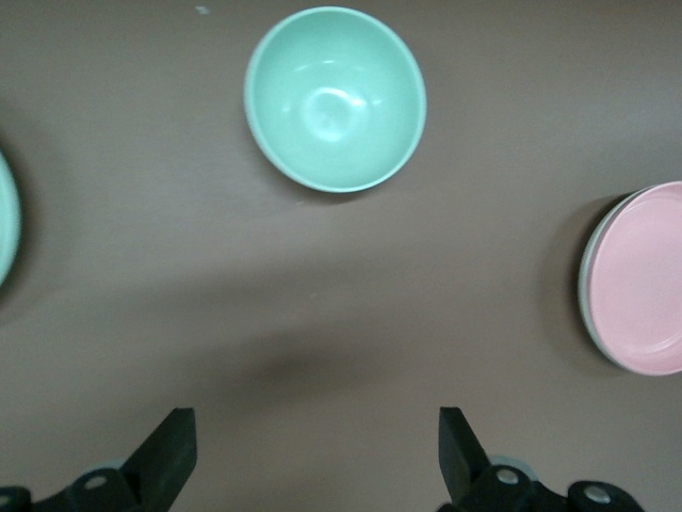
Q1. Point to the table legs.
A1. The camera can't see the table legs from here.

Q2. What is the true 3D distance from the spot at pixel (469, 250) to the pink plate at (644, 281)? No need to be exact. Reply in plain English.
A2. That's roughly 8 in.

